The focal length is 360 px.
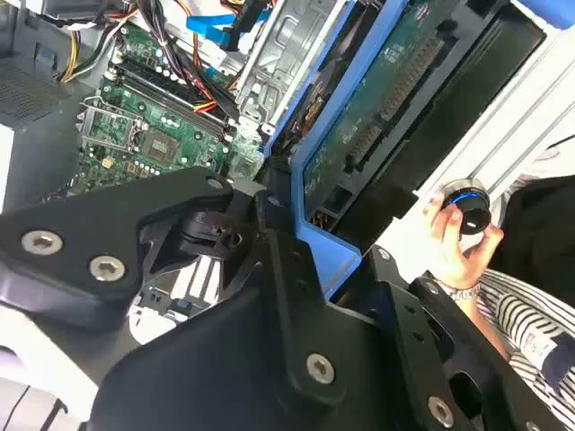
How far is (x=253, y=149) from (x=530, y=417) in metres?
0.418

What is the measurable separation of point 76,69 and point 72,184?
0.163 meters

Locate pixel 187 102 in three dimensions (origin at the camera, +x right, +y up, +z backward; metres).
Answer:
(-0.117, 0.132, -0.423)

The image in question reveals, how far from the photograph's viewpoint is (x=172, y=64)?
0.358 m

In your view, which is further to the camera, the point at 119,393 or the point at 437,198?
the point at 437,198

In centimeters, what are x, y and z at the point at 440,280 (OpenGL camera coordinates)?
(22.9, -9.9, -52.5)

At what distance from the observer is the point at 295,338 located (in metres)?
0.065

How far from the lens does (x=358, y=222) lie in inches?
4.94

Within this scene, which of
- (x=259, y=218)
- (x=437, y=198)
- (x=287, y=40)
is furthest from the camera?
(x=437, y=198)

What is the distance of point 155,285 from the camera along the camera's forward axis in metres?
0.458

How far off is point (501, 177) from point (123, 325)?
55.1 cm

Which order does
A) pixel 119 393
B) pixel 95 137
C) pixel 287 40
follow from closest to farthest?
pixel 119 393
pixel 287 40
pixel 95 137

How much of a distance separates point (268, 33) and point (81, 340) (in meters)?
0.268

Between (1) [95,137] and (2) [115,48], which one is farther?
(1) [95,137]

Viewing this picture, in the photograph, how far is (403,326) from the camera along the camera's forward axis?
0.272ft

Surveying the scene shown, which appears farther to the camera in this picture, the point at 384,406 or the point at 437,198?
the point at 437,198

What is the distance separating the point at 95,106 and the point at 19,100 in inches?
3.39

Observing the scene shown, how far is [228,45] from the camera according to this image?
9.09 inches

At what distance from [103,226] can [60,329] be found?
0.069 feet

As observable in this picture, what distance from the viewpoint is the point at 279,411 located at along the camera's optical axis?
60mm

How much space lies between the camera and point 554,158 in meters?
0.687

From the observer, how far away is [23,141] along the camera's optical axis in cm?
33.5

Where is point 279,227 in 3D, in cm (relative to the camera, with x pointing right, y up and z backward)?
(-0.2, -0.4, -10.7)
